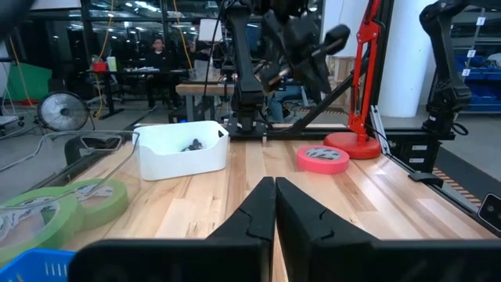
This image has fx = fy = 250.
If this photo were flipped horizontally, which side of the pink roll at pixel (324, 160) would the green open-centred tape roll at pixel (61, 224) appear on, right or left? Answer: right
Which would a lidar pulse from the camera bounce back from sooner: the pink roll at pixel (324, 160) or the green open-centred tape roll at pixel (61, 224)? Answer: the green open-centred tape roll
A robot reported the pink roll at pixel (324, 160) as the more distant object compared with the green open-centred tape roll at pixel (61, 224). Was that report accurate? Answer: yes
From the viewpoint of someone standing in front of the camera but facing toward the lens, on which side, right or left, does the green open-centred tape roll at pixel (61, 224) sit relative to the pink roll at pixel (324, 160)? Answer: right
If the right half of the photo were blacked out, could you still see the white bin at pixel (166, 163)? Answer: yes
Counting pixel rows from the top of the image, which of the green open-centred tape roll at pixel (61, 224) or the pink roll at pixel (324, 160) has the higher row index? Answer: the green open-centred tape roll
